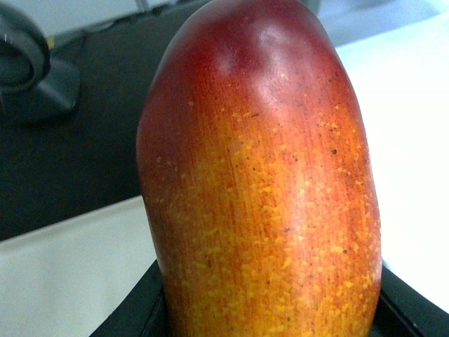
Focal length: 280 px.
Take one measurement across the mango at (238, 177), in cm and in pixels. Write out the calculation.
Real size ~ 5.7 cm
Edges: (142, 194), (368, 155)
Apparent size = sqrt((368 - 142)**2 + (194 - 155)**2) = 229 px
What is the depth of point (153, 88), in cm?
7.1
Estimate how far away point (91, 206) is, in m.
0.30
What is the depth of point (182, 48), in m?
0.07
